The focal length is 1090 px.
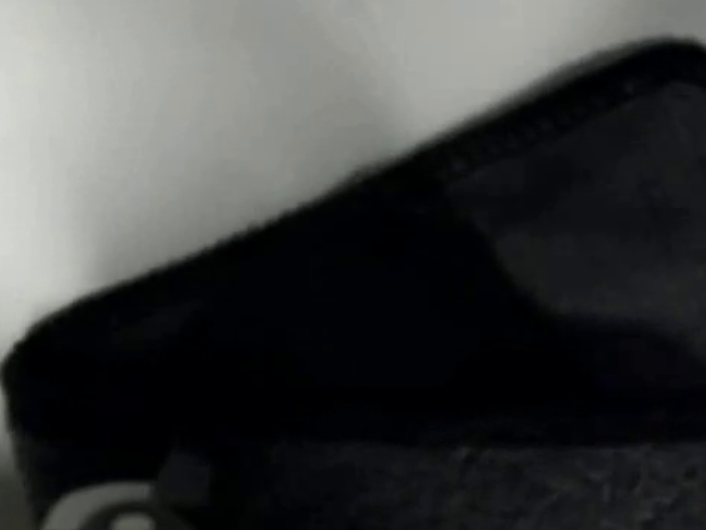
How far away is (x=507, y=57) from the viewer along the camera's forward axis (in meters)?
0.149

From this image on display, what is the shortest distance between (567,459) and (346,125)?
60mm

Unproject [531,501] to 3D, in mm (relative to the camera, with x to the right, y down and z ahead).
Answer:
(27, 36, 165)

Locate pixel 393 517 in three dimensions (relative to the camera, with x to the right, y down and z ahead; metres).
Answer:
(0.006, 0.038, 0.165)

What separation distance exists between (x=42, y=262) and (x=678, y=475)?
10.0 centimetres

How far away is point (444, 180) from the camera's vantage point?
15.3 cm

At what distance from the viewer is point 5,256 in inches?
6.08

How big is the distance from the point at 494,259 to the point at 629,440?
3.5cm

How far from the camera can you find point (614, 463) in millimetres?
164

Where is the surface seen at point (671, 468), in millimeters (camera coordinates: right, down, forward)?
(48, 31, 165)

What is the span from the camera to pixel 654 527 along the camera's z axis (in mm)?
168

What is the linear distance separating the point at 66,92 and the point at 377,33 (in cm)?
4.3

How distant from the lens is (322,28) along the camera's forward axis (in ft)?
0.480

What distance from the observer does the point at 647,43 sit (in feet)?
0.493

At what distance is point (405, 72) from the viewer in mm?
149

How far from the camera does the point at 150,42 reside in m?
0.145

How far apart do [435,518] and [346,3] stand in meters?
0.077
